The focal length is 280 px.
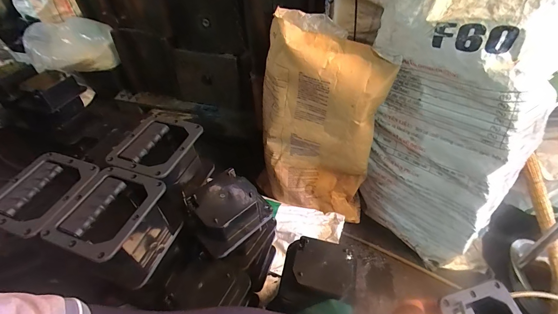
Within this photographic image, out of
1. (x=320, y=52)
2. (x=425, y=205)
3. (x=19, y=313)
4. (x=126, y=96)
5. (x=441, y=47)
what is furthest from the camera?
(x=126, y=96)

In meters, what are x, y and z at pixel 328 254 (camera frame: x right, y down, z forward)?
(0.102, 0.201, 0.583)

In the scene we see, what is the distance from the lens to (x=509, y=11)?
491mm

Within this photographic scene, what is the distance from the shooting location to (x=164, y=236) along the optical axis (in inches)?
21.43

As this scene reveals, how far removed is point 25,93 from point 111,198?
2.324 feet

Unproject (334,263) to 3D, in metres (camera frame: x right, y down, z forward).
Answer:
(0.112, 0.213, 0.569)

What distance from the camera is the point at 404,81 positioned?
0.709 meters

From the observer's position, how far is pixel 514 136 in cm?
57.5

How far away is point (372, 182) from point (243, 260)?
1.815ft

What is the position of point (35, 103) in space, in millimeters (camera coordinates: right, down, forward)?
(-775, -171, 900)

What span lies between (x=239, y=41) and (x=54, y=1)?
1677mm

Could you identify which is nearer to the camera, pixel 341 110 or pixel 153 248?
pixel 153 248

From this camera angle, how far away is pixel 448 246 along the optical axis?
0.829 m

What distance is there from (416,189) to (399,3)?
0.492 meters

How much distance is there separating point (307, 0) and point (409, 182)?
854mm

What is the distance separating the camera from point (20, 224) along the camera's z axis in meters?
0.453

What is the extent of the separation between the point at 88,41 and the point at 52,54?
0.640 feet

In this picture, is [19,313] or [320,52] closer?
[19,313]

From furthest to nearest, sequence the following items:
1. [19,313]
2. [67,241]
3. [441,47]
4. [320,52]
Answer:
1. [320,52]
2. [441,47]
3. [67,241]
4. [19,313]

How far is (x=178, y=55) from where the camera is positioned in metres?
1.370

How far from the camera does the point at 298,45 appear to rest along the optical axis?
709mm

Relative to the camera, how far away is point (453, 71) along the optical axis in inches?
23.05
